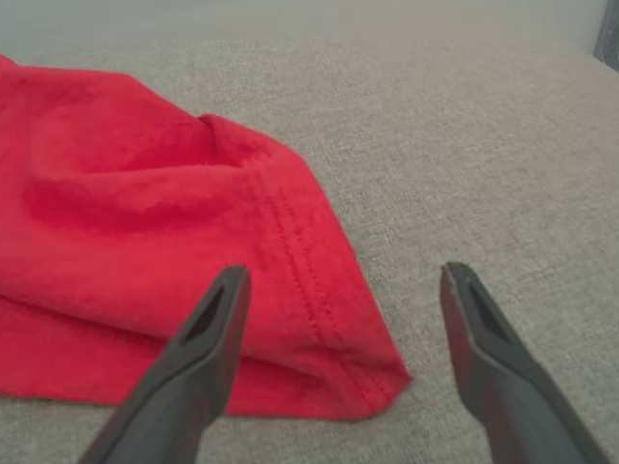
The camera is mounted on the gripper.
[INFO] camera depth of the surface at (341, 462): 126 mm
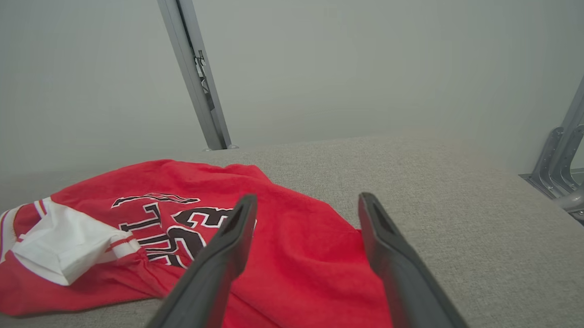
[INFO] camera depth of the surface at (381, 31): 581 mm
